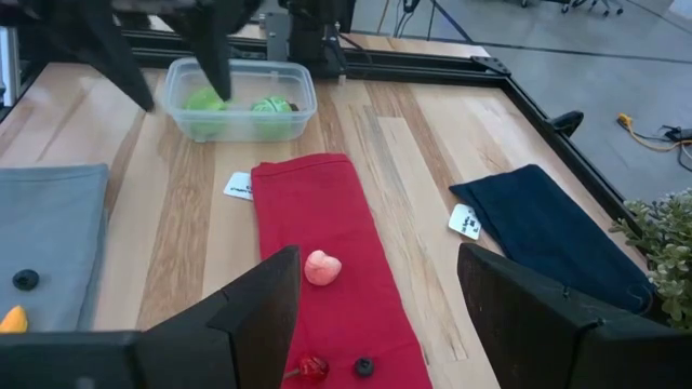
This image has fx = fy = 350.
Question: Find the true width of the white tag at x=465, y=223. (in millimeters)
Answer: 34 millimeters.

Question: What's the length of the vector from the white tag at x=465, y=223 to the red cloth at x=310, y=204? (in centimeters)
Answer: 17.8 centimeters.

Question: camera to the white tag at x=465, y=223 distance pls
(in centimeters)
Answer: 40.1 centimeters.

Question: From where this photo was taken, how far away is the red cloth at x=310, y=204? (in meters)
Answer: 0.370 meters.

